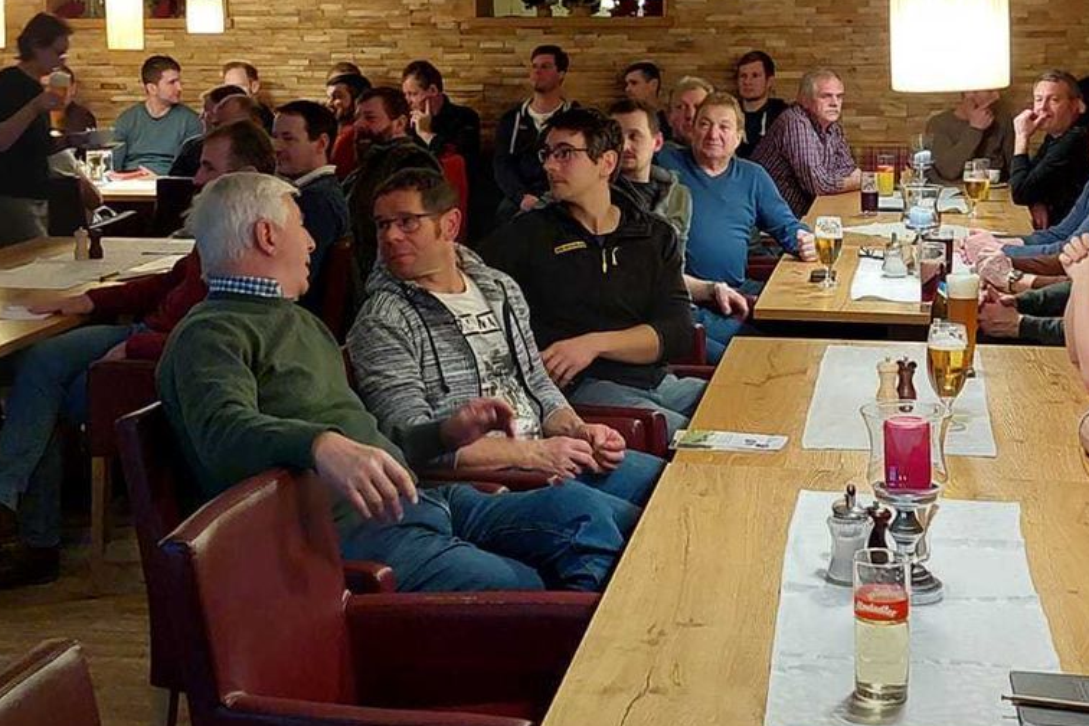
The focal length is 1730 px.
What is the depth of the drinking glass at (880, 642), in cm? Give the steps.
Edge pixels: (880, 548), (879, 716)
Physical size ≈ 20.0 cm
Size in the image = sqrt((880 - 879)^2 + (716 - 548)^2) = 168 px
Depth = focal length * physical size / size in the image = 1730 * 20.0 / 168 = 206.0 cm
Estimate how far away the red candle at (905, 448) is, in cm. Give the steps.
Edge pixels: (908, 412), (908, 495)
Physical size ≈ 12.7 cm
Size in the image = 495 - 412 = 83 px
Depth = focal length * physical size / size in the image = 1730 * 12.7 / 83 = 264.7 cm
